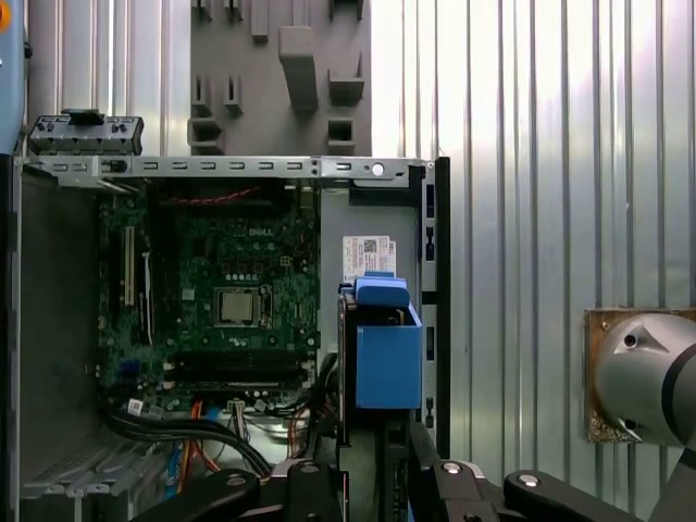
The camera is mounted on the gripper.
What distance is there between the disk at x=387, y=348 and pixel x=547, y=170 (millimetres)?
It's about 466 mm.
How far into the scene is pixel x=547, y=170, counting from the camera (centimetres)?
I'd estimate 51.3 cm.
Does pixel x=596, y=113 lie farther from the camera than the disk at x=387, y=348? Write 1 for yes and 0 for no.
1
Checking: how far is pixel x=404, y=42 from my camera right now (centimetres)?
It's roughly 50.9 cm from the lens.
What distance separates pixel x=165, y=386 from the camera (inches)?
Roughly 18.1 in.
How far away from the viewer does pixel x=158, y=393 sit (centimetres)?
Depth: 47.3 cm.
